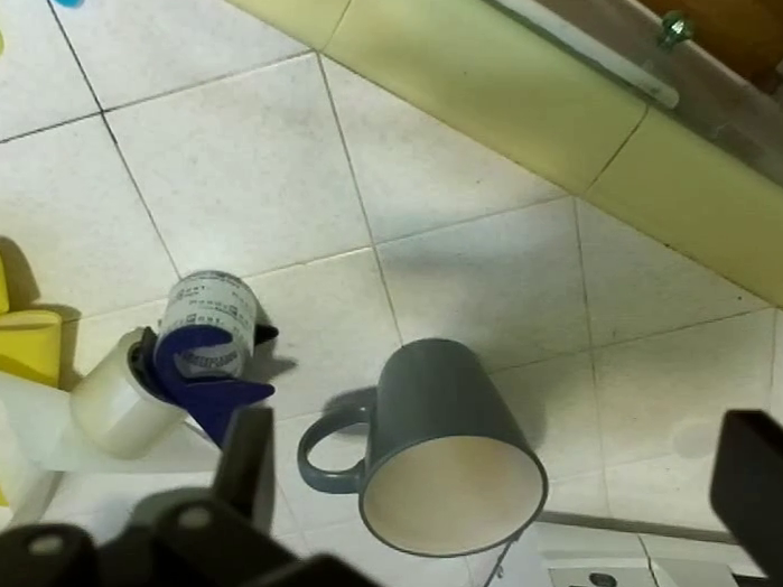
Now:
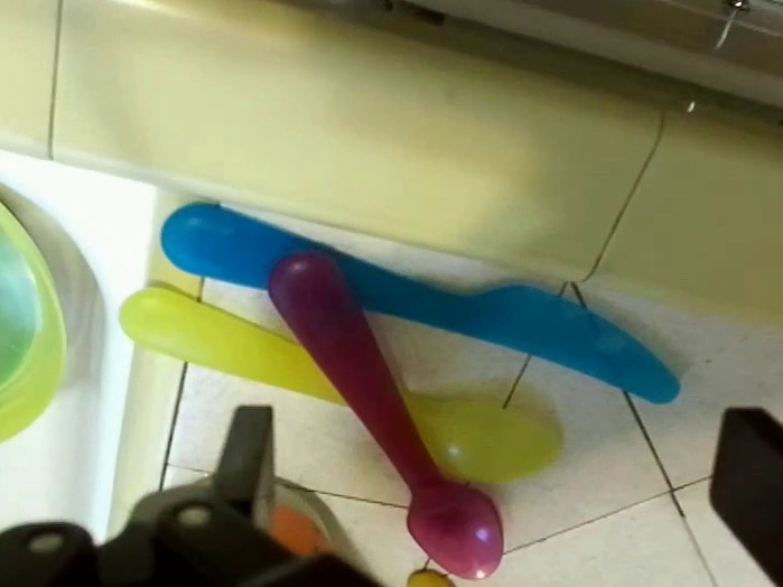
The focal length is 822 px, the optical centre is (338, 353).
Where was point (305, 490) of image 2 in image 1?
out of view
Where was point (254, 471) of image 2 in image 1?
on the gripper
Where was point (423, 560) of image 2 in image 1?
out of view
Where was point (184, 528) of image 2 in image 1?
on the gripper
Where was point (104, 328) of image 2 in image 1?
out of view
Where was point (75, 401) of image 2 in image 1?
out of view
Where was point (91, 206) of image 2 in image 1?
out of view
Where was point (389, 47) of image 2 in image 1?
out of view
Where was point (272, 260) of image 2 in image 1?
out of view
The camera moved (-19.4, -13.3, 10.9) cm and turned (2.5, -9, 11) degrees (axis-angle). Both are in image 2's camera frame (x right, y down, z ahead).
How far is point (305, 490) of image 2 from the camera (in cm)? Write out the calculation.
Same point in image 1: out of view, so can't triangulate
Estimated depth ≈ 30.4 cm
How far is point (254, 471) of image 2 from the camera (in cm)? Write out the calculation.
Same point in image 1: it moves with the camera, so can't triangulate
Estimated depth ≈ 13.2 cm
